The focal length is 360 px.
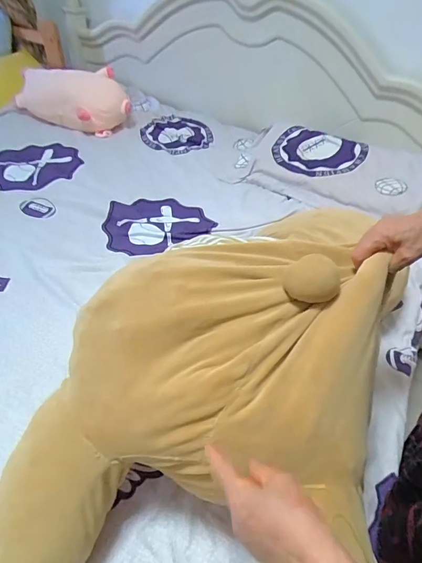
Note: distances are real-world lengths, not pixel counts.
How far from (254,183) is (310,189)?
0.676 ft

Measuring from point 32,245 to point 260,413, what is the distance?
87.6cm

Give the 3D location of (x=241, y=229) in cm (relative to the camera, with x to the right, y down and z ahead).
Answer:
(9.5, -16.5, 113.7)

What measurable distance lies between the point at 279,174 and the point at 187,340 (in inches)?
39.70

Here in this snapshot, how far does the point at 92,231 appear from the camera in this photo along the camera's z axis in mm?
1088

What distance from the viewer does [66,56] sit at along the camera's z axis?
6.110 ft

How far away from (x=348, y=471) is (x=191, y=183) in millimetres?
1068

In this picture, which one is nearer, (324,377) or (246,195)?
(324,377)

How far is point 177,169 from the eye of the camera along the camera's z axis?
135.5 centimetres

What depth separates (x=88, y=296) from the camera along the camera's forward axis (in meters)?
0.899

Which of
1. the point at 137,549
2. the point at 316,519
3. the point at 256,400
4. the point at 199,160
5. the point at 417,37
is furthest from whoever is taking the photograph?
the point at 199,160

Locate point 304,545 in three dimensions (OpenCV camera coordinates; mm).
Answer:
(75, 210, 287)

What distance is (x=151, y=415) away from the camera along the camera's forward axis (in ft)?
1.442

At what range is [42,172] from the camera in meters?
1.310

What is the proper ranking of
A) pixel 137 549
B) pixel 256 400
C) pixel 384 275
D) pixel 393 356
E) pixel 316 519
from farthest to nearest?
pixel 393 356
pixel 137 549
pixel 384 275
pixel 256 400
pixel 316 519

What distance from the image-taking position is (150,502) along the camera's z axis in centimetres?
59.9

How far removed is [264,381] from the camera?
0.435 metres

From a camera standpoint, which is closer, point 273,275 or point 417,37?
point 273,275

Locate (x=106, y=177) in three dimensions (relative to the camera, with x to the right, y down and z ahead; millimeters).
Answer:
(-357, -353, 1228)

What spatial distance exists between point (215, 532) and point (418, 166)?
1.266 meters

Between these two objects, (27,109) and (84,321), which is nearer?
(84,321)

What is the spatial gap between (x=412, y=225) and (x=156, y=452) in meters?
0.447

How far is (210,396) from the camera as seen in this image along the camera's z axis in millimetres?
426
